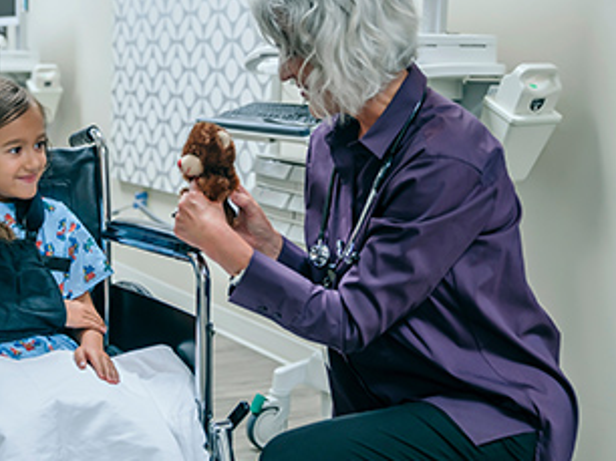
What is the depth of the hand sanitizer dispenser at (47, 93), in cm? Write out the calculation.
Opposite edges: (39, 63), (49, 123)
Physical size ≈ 29.4 cm
Size in the image = sqrt((49 - 39)^2 + (123 - 63)^2) = 61 px
Focal length ≈ 840 px
Distance = focal length * physical size / size in the image = 840 * 29.4 / 61 = 404.9 cm
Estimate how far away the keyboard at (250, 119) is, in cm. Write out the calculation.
Opposite edges: (198, 119), (311, 129)
Physical size ≈ 27.1 cm
Size in the image = sqrt((311 - 198)^2 + (129 - 119)^2) = 113 px
Distance = focal length * physical size / size in the image = 840 * 27.1 / 113 = 201.5 cm
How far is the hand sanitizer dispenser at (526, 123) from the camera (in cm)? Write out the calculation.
Opposite edges: (550, 63), (515, 182)
Physical size ≈ 25.6 cm
Size in the image = sqrt((550 - 515)^2 + (182 - 63)^2) = 124 px
Distance = focal length * physical size / size in the image = 840 * 25.6 / 124 = 173.4 cm
